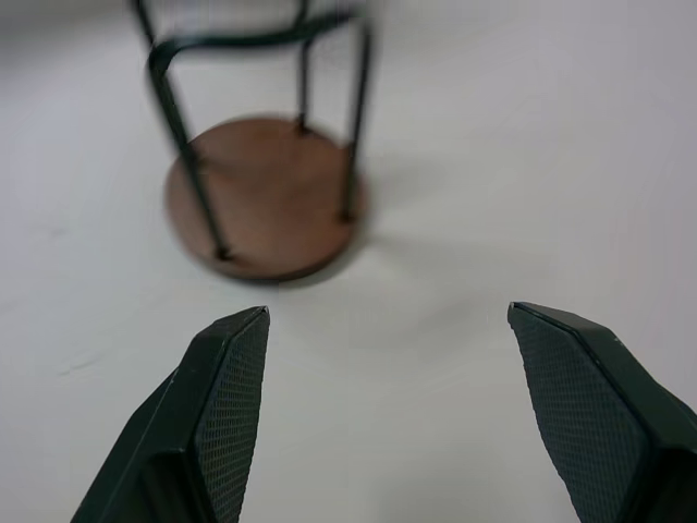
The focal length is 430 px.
Operator: How big is the depth gap between the point at (399, 268) and the point at (621, 441)?
[A] 500 millimeters
[B] 226 millimeters
[C] 152 millimeters
[D] 336 millimeters
Robot: C
Operator: how far is the point at (242, 260) from the point at (171, 377) in real life
[A] 81 millimeters
[B] 132 millimeters
Robot: B
Operator: Would you say the point at (232, 457) is behind the point at (166, 49), depth-wise, from the camera's view?
[A] Yes
[B] No
Robot: B
Operator: Which is further into the scene, the point at (530, 312) or the point at (171, 377)?
[A] the point at (171, 377)
[B] the point at (530, 312)
Robot: B
Operator: In three-dimensional space, how far apart are the point at (232, 457) and the point at (530, 312)?
[A] 40 millimeters
[B] 68 millimeters
[C] 23 millimeters
Robot: B
Operator: How far is the point at (242, 260) from me, looking through this camera?
[A] 199 millimeters
[B] 1462 millimeters
[C] 752 millimeters
[D] 387 millimeters
Robot: A
